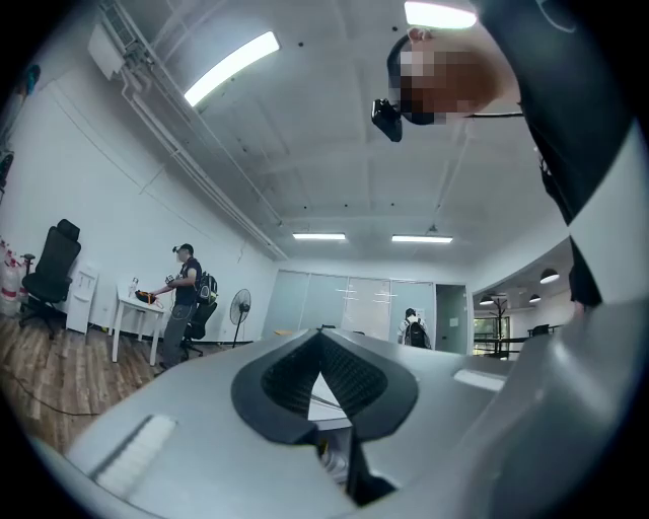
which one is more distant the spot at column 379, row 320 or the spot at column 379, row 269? Given the spot at column 379, row 320 and the spot at column 379, row 269, the farther one from the lens is the spot at column 379, row 269.
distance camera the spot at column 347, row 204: As far as I can tell, the spot at column 347, row 204 is 360 cm from the camera.
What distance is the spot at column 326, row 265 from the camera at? Measured from the camera, the spot at column 326, row 265 is 452 cm away.
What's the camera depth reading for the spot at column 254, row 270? The distance from the camera to the spot at column 254, row 270 is 394 cm.
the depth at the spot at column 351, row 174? The spot at column 351, row 174 appears at a camera distance of 283 cm.
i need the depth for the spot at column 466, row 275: The distance from the camera to the spot at column 466, row 275 comes out to 328 cm.
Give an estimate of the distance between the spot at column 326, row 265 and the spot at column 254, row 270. Straight-line distance, the spot at column 326, row 265 to the spot at column 254, row 270: 205 cm.
